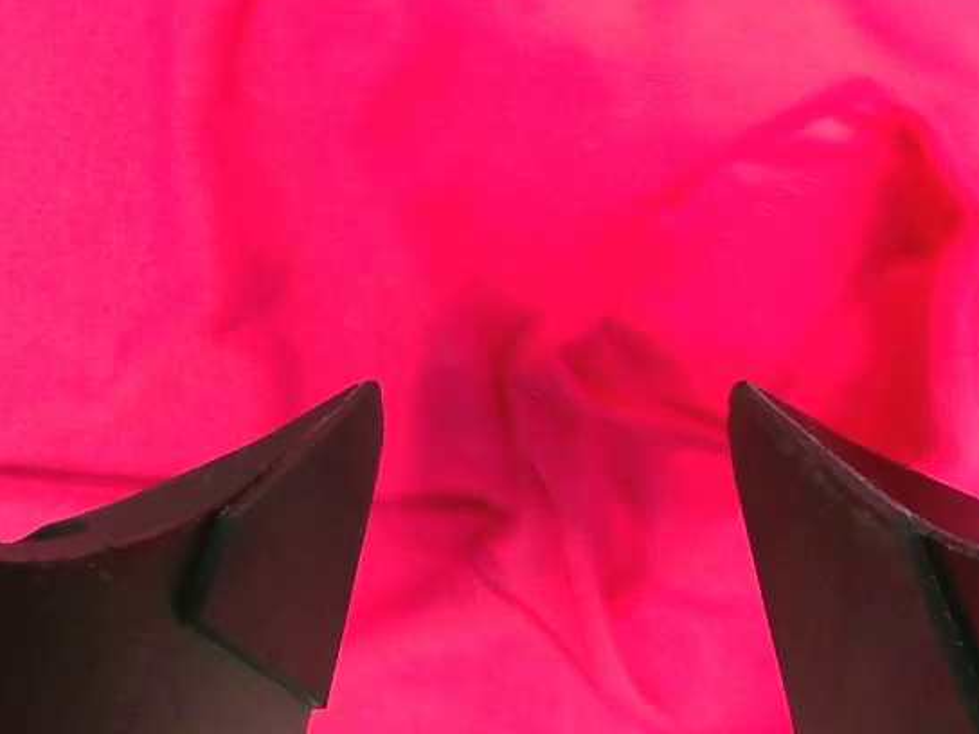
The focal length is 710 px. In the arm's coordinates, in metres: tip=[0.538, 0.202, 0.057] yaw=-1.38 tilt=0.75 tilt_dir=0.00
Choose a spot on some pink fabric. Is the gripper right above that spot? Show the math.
Pink fabric: pixel (555, 153)
Going straight down, the gripper lands at: (533, 368)
Offset right in the image ≈ 0.004 m
Offset up in the image ≈ 0.053 m
Image right, in the arm's axes = (cos(yaw), sin(yaw)) = (cos(-1.38), sin(-1.38)) = (0.190, -0.982)
Image up, in the arm's axes = (-sin(yaw), cos(yaw)) = (0.982, 0.190)
Move = offset right * image right + offset up * image up = 0.004 * (0.190, -0.982) + 0.053 * (0.982, 0.190) = (0.053, 0.006) m
New position = tip + move = (0.538, 0.202) + (0.053, 0.006) = (0.591, 0.208) m
Distance to move = sqrt(0.053^2 + 0.006^2) = 0.053 m
Lined up (within 0.02 m)? 0.053 >= 0.02, so no
